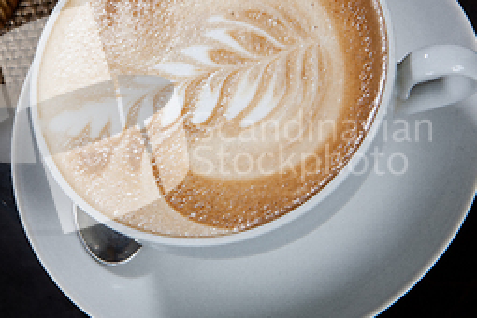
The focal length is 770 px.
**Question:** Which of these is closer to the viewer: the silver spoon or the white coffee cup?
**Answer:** the white coffee cup

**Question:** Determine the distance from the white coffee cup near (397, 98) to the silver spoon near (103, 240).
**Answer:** 10.8cm

